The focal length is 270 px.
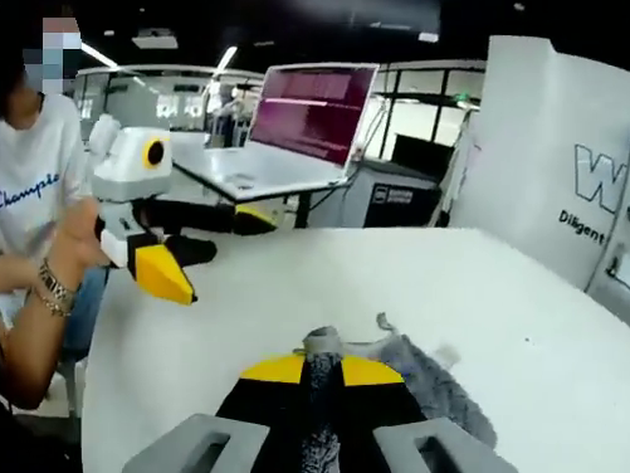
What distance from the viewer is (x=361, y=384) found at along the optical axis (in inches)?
3.21

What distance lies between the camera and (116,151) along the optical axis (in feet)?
0.555

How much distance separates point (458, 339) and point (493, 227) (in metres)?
2.413

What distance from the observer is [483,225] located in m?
2.246

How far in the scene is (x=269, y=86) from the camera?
2.063 ft

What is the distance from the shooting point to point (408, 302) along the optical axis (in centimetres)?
39.0

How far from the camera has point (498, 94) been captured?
6.245 ft

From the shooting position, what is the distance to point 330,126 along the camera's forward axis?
51.8 centimetres

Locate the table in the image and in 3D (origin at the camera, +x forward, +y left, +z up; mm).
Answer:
[527,335], at (331, -371, -174)

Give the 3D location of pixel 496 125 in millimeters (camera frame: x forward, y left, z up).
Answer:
(2002, -1777, 1086)

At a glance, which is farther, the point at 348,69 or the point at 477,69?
the point at 477,69

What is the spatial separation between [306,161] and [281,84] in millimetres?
247

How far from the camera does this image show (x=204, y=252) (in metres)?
0.392

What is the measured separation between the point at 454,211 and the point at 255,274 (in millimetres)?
2604

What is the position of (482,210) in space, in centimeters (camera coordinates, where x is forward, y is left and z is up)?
(223.7, -164.0, 24.8)

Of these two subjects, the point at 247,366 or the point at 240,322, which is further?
the point at 240,322

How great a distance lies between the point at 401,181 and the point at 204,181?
2143 mm
